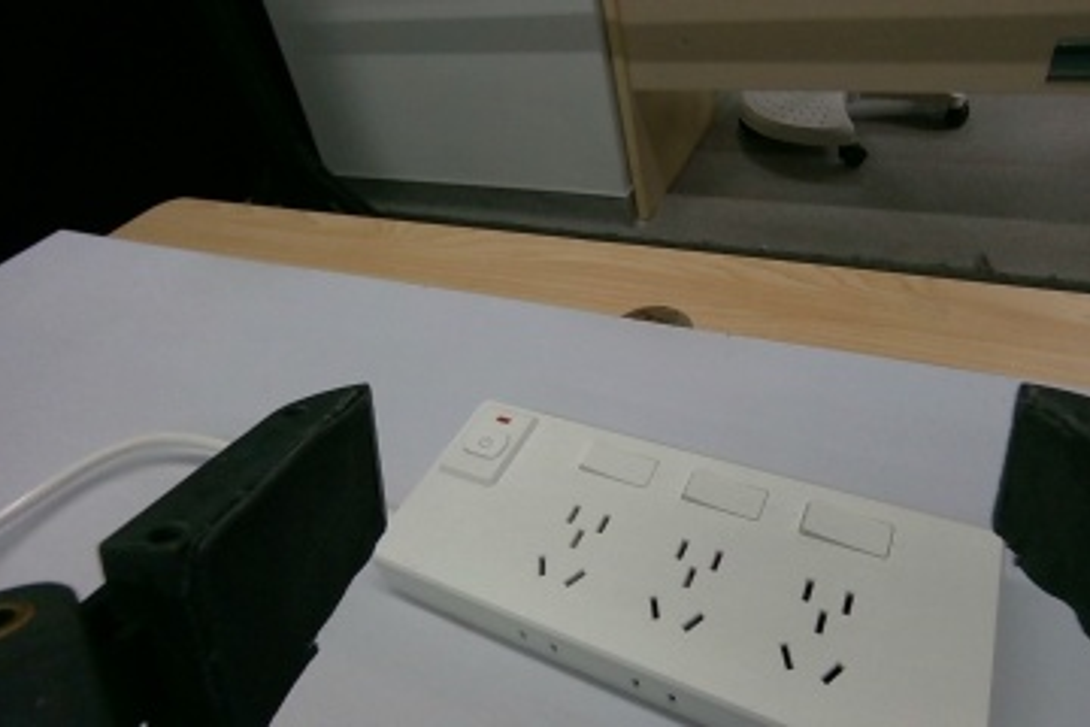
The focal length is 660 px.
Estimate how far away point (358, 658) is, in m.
0.243
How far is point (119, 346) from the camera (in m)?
0.427
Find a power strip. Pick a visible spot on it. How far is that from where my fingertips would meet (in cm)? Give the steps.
Where the fingertips would meet: at (680, 401), depth ~ 11.2 cm
Power strip: at (761, 598), depth ~ 21.2 cm
Ahead = object depth - fingertip depth = 21.2 - 11.2 = 10.0 cm
Right of the fingertips ~ 3.4 cm
Down from the fingertips ~ 6.9 cm
Total distance = sqrt(ahead**2 + right**2 + down**2) = sqrt(10.0**2 + 3.4**2 + 6.9**2) = 12.6 cm
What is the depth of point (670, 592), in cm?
21.9
